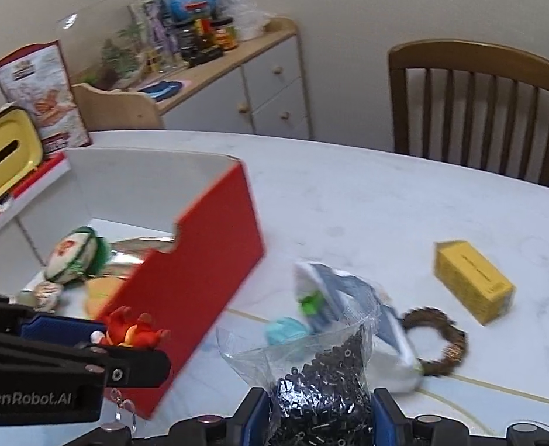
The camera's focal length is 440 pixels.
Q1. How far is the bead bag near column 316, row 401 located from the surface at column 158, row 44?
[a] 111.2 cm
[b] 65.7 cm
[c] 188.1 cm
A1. [a]

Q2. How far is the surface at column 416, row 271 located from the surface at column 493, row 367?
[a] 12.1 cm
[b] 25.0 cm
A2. [a]

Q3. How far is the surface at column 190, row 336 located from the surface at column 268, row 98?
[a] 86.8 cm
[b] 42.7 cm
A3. [a]

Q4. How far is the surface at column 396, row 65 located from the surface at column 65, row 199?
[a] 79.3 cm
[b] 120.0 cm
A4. [a]

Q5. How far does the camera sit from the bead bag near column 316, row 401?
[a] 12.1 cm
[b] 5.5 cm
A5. [a]

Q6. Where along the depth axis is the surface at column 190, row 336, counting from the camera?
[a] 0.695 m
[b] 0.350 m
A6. [b]

